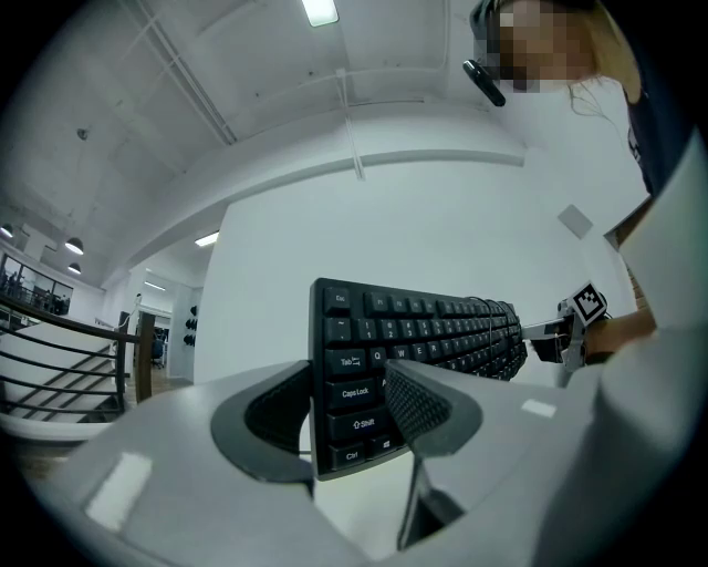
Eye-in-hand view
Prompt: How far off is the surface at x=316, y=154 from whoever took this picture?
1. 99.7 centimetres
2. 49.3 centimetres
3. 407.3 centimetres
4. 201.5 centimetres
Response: 1.

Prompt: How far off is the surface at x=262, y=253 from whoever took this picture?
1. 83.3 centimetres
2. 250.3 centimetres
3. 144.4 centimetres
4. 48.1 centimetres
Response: 1.

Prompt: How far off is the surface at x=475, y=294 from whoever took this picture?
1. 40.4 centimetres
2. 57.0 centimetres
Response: 2.

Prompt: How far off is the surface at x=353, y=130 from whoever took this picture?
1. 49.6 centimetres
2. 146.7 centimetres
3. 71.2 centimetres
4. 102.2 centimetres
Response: 4.

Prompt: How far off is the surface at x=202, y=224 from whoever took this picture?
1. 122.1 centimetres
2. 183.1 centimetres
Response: 1.

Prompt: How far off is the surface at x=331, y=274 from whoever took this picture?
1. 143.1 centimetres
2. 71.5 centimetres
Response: 2.

